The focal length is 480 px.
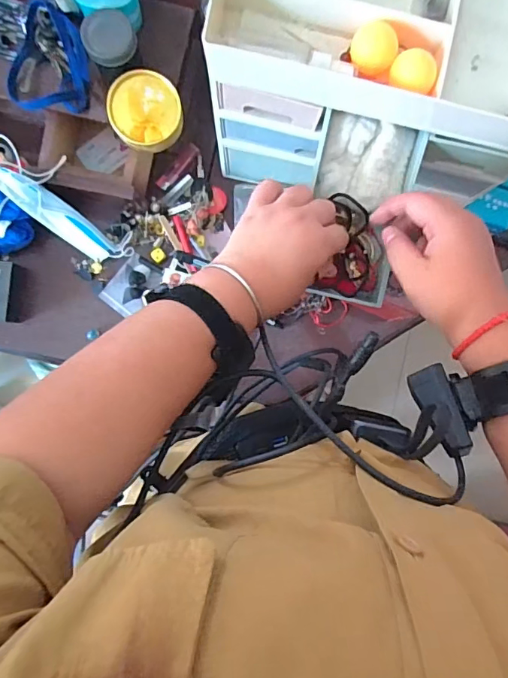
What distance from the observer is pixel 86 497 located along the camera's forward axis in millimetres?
308

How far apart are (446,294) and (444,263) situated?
0.076 feet

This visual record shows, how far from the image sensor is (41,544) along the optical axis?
0.26 meters

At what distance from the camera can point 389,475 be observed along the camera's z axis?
0.31 meters

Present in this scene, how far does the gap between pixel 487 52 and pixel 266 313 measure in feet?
1.02

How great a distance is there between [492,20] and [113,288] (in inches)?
20.70

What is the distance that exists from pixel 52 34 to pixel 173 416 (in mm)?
496

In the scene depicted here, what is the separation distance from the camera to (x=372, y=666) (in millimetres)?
148

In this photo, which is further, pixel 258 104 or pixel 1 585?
pixel 258 104

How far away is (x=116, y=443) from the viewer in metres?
0.32

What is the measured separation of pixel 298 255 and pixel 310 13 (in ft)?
0.69

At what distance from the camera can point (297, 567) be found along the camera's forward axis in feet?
0.59

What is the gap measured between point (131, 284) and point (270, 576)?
1.825 ft

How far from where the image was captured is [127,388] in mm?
318

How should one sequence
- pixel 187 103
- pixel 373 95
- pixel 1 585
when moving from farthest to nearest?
pixel 187 103 → pixel 373 95 → pixel 1 585

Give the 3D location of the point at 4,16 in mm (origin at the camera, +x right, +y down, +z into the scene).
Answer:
(-296, -382, 578)

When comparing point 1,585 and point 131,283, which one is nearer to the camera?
point 1,585

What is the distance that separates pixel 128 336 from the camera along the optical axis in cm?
34.2

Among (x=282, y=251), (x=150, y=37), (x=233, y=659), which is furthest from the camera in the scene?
(x=150, y=37)

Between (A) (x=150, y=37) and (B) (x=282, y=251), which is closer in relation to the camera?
(B) (x=282, y=251)

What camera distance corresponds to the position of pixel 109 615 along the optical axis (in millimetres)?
166

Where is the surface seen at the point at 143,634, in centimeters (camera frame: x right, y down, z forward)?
(-3.4, 9.2, 15.1)

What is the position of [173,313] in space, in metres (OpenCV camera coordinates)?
(-0.059, -0.019, 0.359)
